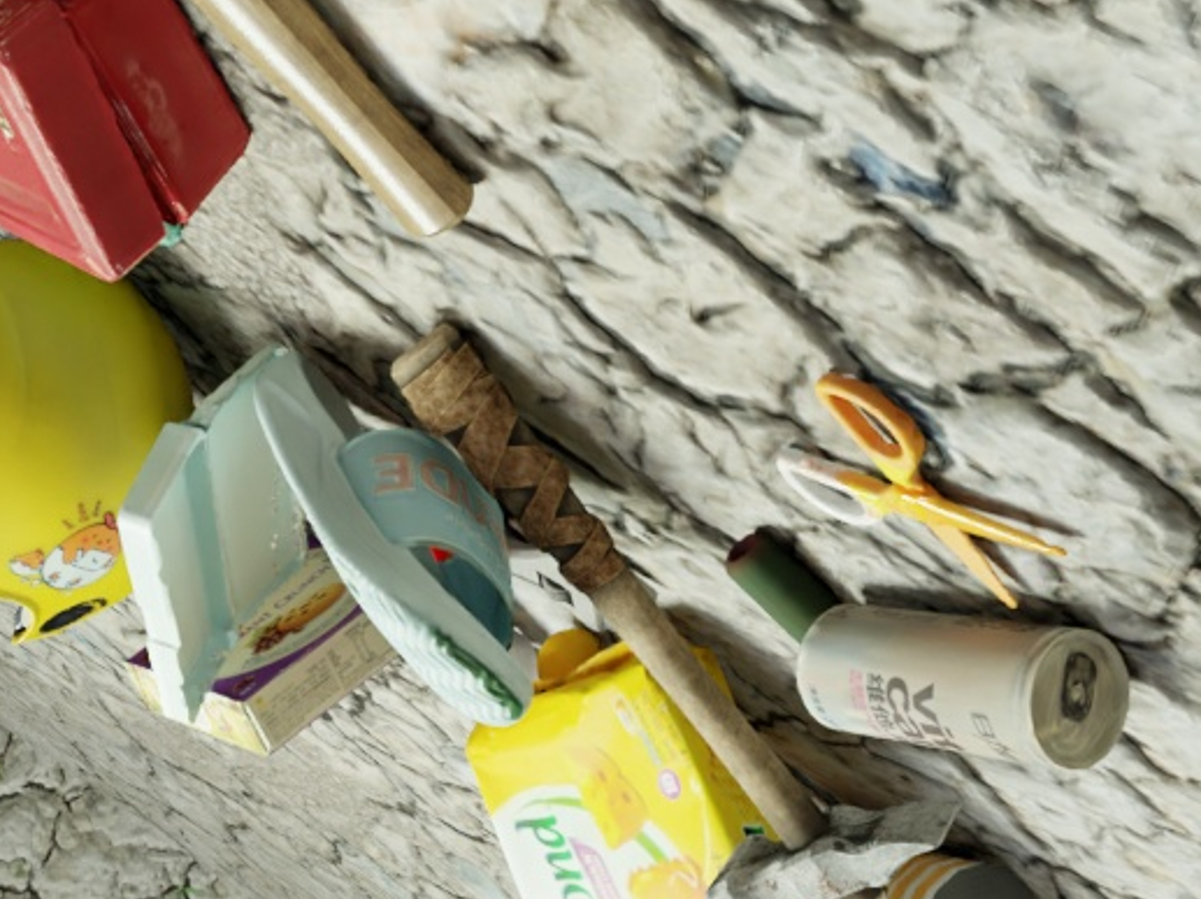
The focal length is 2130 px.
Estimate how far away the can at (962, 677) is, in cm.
83.8
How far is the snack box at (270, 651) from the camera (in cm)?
125.8
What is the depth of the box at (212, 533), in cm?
112.0
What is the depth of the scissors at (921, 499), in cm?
78.3
